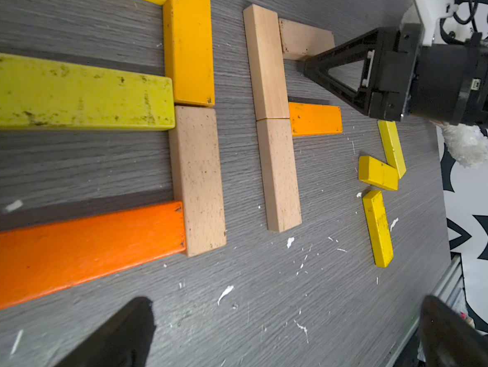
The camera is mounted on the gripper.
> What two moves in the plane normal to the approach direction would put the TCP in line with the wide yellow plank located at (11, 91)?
Left 11.6 centimeters, up 5.8 centimeters
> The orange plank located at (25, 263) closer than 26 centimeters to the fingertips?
Yes
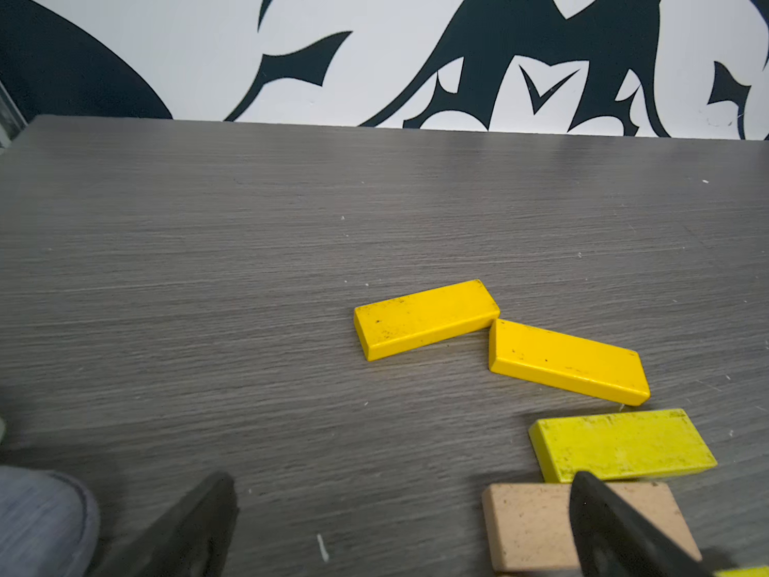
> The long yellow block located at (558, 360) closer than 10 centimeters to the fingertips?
No
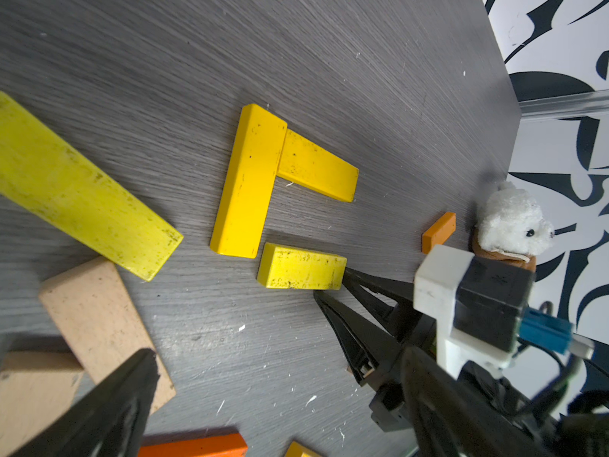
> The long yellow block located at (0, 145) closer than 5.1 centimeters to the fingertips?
No
